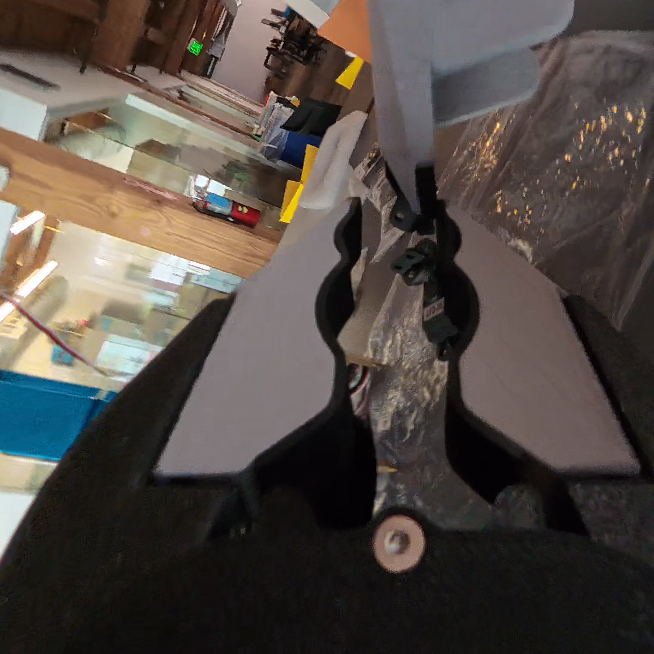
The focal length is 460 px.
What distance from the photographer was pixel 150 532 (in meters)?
0.066

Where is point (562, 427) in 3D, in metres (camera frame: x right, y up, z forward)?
(0.036, -0.015, 0.067)

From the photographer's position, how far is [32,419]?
0.730 feet

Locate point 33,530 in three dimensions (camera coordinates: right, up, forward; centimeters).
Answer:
(-3.5, -2.4, 6.9)

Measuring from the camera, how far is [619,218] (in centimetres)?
14.9

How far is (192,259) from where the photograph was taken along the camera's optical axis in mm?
2780

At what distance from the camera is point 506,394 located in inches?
2.86

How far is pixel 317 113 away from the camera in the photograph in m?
1.921

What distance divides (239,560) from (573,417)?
0.161ft

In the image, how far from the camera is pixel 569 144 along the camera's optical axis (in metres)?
0.181

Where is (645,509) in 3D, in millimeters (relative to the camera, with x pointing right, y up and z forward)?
(41, -23, 57)

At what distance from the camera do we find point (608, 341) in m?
0.077

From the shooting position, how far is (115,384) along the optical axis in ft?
15.837
